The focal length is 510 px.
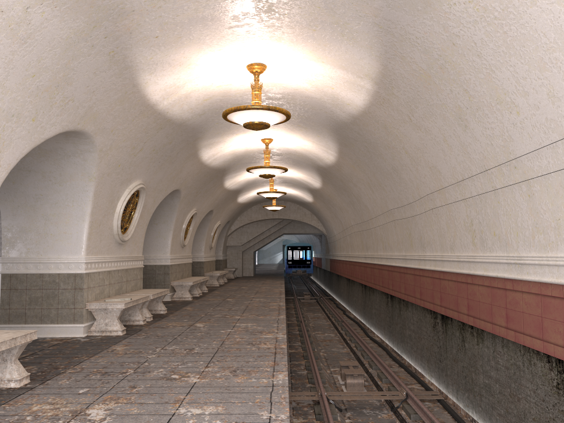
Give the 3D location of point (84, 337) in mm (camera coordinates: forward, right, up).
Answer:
(7806, -3015, -1921)

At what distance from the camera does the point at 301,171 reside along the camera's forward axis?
1630 cm

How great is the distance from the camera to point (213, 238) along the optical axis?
22038mm

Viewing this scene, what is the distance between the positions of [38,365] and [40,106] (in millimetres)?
2904

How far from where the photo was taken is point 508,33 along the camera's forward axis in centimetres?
411

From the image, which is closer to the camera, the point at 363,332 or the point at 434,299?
the point at 434,299

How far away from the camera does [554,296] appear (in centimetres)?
468

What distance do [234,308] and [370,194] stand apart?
418 centimetres

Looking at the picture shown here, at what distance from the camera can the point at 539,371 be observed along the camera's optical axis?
515 centimetres

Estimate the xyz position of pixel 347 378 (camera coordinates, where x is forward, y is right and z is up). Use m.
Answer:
(8.83, 1.13, -2.90)

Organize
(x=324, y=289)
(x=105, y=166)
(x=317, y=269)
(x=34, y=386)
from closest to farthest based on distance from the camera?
(x=34, y=386) → (x=105, y=166) → (x=324, y=289) → (x=317, y=269)

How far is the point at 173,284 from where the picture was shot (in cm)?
1398

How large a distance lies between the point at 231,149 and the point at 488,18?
9.02 m

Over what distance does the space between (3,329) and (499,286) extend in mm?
7164

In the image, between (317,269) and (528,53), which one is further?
(317,269)

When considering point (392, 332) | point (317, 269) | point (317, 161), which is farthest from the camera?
point (317, 269)

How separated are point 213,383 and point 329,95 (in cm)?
503

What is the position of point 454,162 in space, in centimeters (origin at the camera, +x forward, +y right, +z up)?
(656, 222, 63)

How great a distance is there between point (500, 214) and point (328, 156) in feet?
23.2

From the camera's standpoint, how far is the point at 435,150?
6.94 metres

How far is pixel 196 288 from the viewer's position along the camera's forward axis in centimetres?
1572

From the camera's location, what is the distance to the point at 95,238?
837cm

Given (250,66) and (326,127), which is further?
(326,127)
